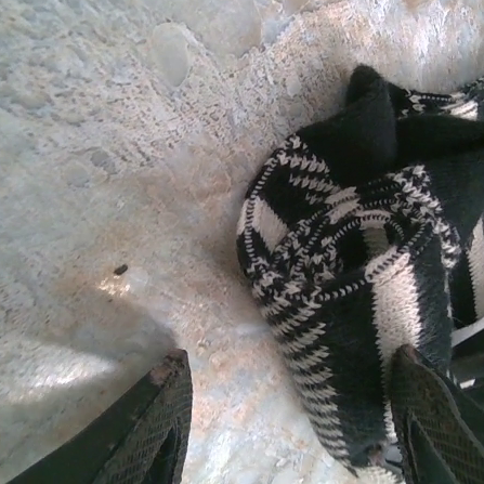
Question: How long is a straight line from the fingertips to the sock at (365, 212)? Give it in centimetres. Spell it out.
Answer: Four centimetres

